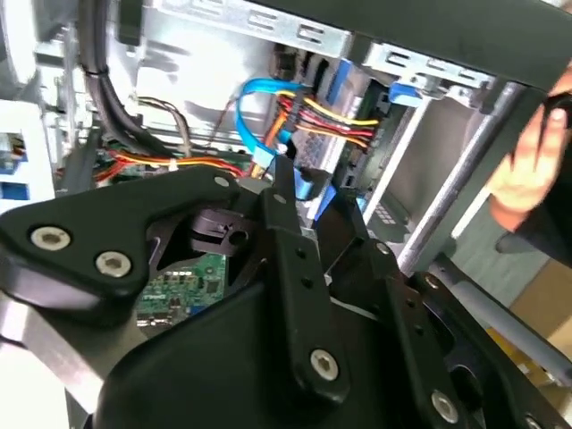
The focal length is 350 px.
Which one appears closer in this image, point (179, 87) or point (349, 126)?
point (349, 126)

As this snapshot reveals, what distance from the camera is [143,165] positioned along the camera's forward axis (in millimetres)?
323

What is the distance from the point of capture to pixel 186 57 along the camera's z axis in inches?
11.61

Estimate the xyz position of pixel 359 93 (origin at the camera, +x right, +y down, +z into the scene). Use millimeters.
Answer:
(42, -67, 200)

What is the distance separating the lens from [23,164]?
0.476 ft

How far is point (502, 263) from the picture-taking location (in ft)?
7.364

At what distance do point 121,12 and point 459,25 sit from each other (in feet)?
0.474

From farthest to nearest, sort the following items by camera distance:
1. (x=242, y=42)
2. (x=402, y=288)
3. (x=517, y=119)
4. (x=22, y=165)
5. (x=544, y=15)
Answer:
(x=242, y=42)
(x=517, y=119)
(x=544, y=15)
(x=22, y=165)
(x=402, y=288)

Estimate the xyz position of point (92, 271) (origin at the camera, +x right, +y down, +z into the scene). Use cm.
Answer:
(-3.5, 1.1, 6.4)

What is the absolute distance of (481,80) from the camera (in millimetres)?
188

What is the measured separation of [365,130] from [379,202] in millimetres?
131

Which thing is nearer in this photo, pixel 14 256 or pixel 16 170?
pixel 14 256

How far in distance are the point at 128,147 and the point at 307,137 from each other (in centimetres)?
12.1

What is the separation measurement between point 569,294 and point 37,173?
268.3 centimetres

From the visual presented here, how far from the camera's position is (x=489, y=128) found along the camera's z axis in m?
0.211

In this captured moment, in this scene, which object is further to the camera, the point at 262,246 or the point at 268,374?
the point at 262,246

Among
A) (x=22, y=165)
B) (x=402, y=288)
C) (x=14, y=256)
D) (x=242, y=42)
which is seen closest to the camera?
(x=14, y=256)

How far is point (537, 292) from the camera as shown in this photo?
7.407ft

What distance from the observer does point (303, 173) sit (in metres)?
0.149

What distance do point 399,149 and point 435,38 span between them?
2.76 inches

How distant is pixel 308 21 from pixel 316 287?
0.377ft

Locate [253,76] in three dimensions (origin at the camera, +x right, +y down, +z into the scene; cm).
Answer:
(-2.9, -12.3, 32.0)

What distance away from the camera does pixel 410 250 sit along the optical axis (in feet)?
0.871
